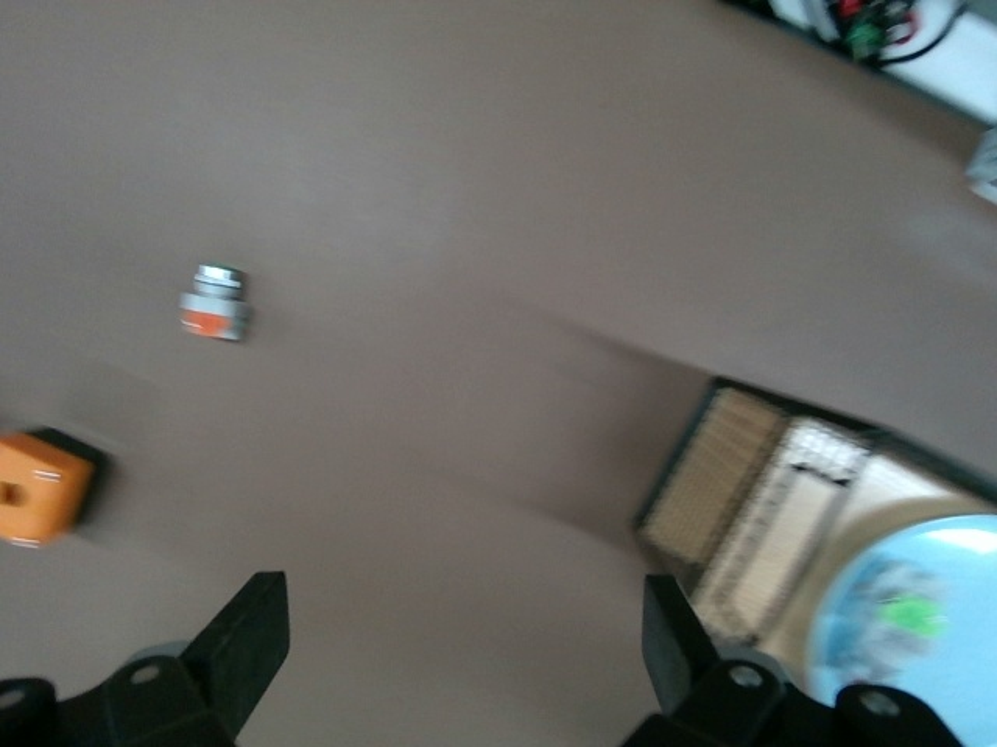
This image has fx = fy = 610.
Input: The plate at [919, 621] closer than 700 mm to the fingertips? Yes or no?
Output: Yes.
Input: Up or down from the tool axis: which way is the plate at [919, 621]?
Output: Down.
